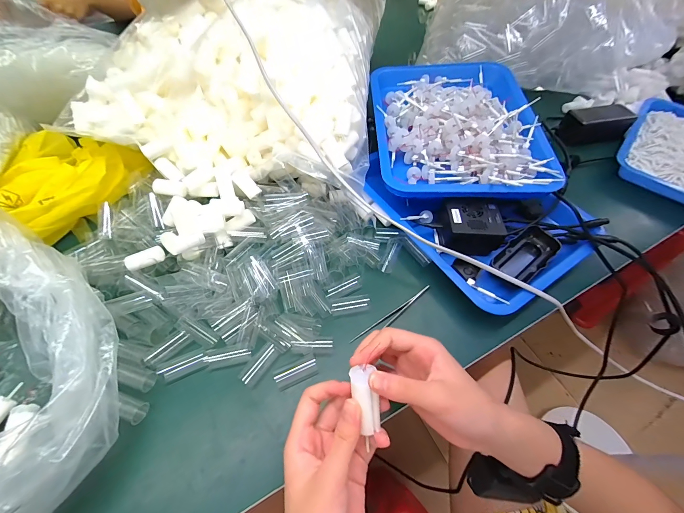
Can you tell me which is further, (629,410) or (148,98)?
(629,410)

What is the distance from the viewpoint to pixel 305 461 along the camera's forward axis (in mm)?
231

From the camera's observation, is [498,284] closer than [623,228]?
Yes

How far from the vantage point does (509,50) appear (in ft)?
2.11

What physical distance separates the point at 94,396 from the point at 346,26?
0.54m

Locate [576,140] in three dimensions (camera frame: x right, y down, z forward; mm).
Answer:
(479, -236, 616)

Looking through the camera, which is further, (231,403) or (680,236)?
(680,236)

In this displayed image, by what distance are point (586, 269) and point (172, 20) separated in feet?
2.24

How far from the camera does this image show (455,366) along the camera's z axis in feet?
0.84

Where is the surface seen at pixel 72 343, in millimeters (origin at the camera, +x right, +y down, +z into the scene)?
(-240, 77, 268)

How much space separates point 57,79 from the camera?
509mm

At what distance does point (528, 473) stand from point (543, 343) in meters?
1.09

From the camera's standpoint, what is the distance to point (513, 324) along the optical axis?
0.41 m

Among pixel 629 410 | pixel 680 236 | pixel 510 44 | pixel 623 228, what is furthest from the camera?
pixel 629 410

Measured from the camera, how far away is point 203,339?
1.135ft

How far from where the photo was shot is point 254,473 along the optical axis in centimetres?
30.7

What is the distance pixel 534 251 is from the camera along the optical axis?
45.0 centimetres

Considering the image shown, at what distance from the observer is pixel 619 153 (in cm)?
58.0

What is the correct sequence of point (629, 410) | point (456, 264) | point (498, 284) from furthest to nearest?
point (629, 410)
point (456, 264)
point (498, 284)

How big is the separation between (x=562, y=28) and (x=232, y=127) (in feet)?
2.19

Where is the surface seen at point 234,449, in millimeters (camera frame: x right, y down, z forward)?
(-109, 195, 305)

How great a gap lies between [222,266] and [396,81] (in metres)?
0.47

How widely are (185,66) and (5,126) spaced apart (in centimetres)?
26.4
